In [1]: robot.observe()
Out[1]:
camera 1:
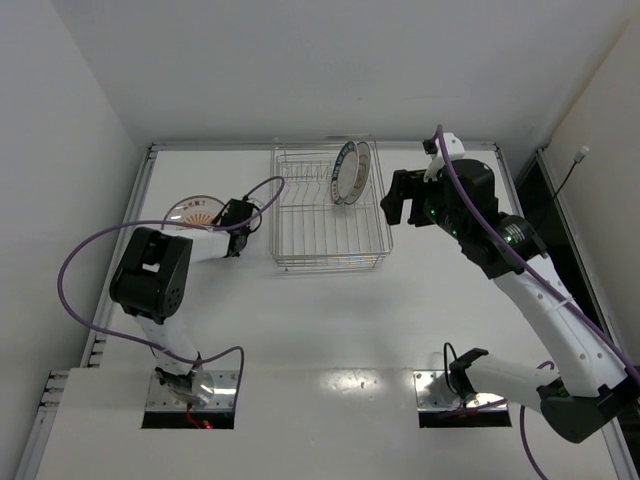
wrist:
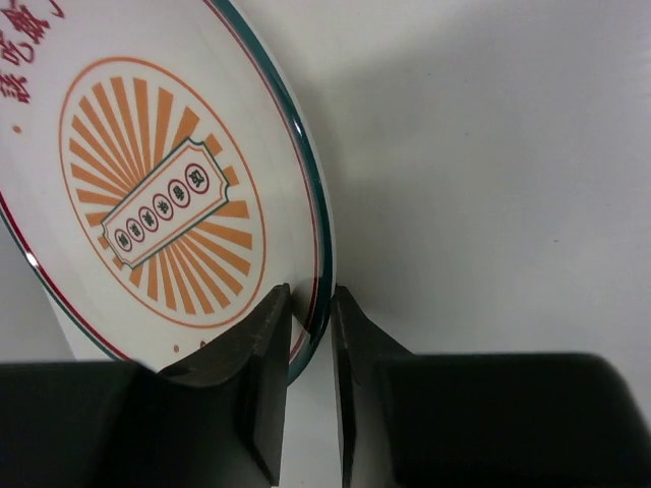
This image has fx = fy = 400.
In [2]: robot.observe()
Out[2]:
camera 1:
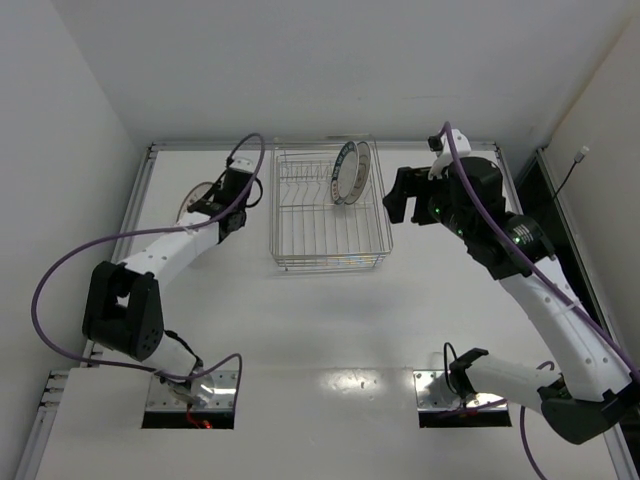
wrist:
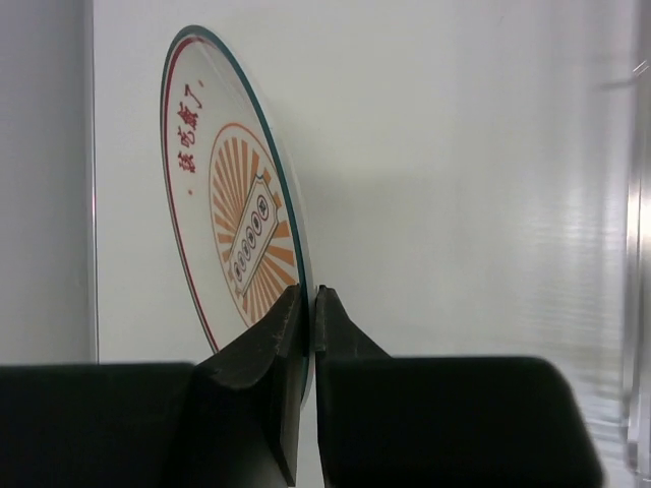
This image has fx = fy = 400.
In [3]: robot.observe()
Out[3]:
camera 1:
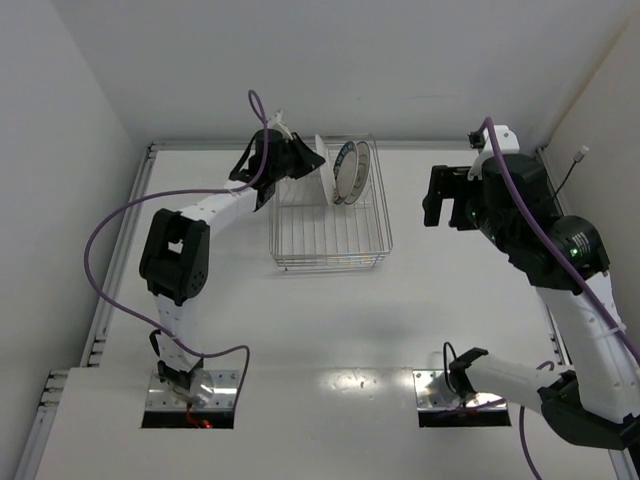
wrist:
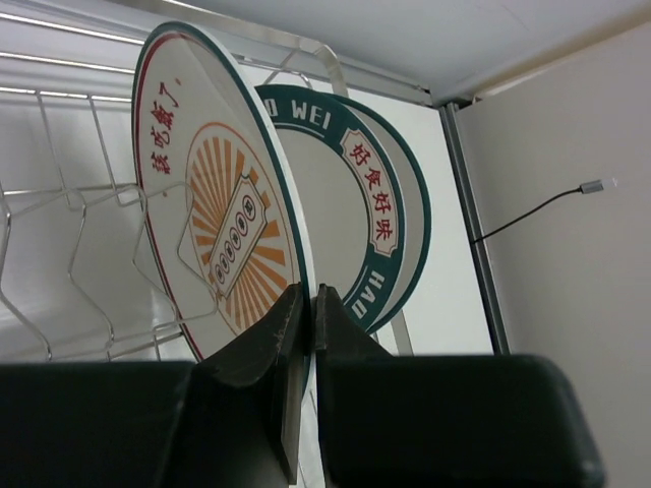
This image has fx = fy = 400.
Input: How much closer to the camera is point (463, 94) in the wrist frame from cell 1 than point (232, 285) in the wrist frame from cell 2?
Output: 10.6 cm.
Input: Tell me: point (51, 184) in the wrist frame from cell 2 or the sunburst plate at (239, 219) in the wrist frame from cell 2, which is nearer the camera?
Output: The sunburst plate at (239, 219) in the wrist frame from cell 2.
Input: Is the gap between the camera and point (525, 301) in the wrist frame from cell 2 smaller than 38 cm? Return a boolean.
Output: True
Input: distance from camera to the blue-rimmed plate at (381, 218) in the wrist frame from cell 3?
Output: 23.5 cm.
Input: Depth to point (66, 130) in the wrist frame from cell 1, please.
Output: 19.1 cm.
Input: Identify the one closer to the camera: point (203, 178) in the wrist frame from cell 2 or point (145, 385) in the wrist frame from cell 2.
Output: Point (145, 385) in the wrist frame from cell 2.
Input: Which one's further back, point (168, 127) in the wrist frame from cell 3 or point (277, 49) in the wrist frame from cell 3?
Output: Point (277, 49) in the wrist frame from cell 3.
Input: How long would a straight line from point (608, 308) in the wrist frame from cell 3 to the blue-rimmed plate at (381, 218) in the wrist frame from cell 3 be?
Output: 71.9 cm.
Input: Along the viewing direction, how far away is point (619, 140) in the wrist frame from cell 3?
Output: 70.1 cm.
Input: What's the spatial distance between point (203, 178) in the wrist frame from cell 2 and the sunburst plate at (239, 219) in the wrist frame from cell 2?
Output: 3.6 cm.
